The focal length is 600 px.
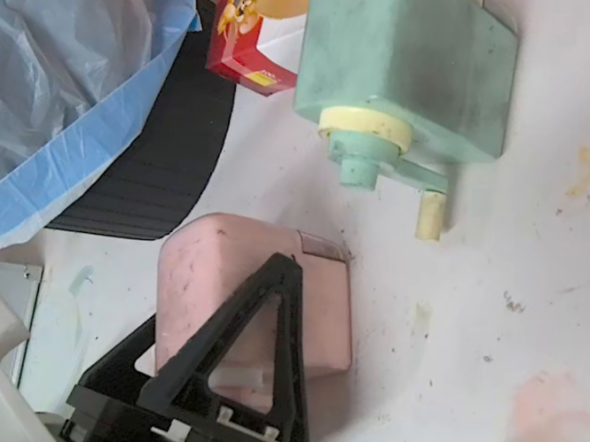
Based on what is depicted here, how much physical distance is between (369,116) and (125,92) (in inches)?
8.31

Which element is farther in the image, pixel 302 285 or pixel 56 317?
pixel 56 317

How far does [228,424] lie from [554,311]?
0.413 feet

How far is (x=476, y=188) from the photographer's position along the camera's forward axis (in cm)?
25.0

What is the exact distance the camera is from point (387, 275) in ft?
0.93

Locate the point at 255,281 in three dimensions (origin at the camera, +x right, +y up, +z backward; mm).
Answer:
(-13, -23, -247)

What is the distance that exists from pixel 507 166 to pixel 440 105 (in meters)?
0.05

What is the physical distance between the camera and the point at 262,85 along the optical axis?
0.38 meters

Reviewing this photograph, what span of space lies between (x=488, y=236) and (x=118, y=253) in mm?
379

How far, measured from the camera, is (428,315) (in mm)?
258

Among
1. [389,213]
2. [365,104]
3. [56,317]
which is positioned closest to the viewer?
[365,104]

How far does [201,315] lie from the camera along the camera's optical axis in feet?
0.83

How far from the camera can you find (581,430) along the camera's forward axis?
191 mm

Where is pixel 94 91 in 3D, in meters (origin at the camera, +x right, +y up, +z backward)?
(-0.108, 0.068, -0.373)

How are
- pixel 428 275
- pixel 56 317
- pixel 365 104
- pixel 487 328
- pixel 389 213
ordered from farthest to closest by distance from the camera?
pixel 56 317, pixel 389 213, pixel 428 275, pixel 487 328, pixel 365 104

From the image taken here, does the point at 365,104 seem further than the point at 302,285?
No

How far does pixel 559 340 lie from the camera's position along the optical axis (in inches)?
8.04

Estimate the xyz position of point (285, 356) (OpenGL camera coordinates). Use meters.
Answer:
(-0.002, -0.052, -0.249)

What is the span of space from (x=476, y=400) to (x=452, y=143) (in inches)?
3.80

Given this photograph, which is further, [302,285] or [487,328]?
[302,285]

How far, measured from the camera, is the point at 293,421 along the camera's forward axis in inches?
9.40

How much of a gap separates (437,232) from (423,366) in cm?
5.6

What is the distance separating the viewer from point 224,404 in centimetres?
22.9
